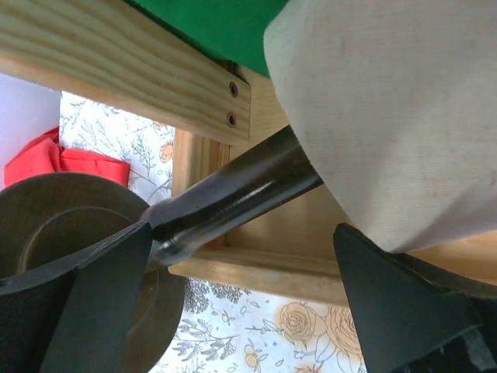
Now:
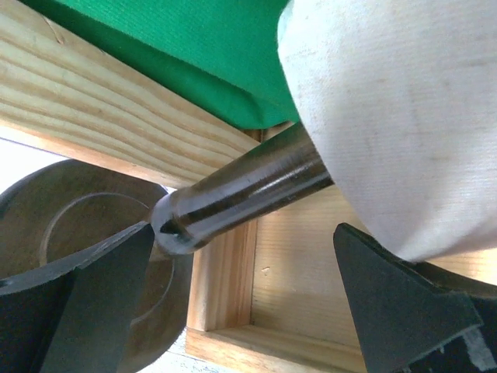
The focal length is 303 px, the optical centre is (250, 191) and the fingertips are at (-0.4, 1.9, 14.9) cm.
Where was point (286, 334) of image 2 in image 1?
[258, 251]
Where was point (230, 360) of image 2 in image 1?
[211, 273]
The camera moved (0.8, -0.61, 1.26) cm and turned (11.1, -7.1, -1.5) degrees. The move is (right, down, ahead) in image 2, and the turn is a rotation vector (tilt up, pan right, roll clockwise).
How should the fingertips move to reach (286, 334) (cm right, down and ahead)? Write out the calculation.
Match in image 1: (258, 251)
Lens distortion: small
Corrected for the turn = (258, 251) rotated by (-11.1, 7.1, 1.5) degrees = (295, 317)
Disparity in y = 317 - 334 = -17 px
Pixels from centre = 317 - 191 = 126 px
Depth = (focal length * move down - pixels from centre * move ahead) / disparity = (303 * (-0.61) - 126 * 1.26) / (-17) = (-184.83 - 158.76) / (-17) = -343.59 / (-17) = 20.2 cm
Right of the camera = (x - centre x) * depth / focal length = (286 - 250) * 20.2 / 303 = 2.4 cm
Down from the camera = (y - centre y) * depth / focal length = (334 - 191) * 20.2 / 303 = 9.5 cm
Offset = (right, down, depth) - fingertips = (2.4, 9.5, 20.2) - (-0.4, 1.9, 14.9) = (2.8, 7.6, 5.3) cm
Between the fingers? no
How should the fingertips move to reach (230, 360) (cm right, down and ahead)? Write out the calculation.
Match in image 1: (211, 273)
Lens distortion: small, but the parallax is too slight for a reliable depth
Depth by eye: about 16.3 cm
Right of the camera = (x - centre x) * depth / focal length = (230 - 250) * 16.3 / 303 = -1.1 cm
Down from the camera = (y - centre y) * depth / focal length = (360 - 191) * 16.3 / 303 = 9.1 cm
Offset = (right, down, depth) - fingertips = (-1.1, 9.1, 16.3) - (-0.4, 1.9, 14.9) = (-0.7, 7.2, 1.4) cm
Between the fingers? no
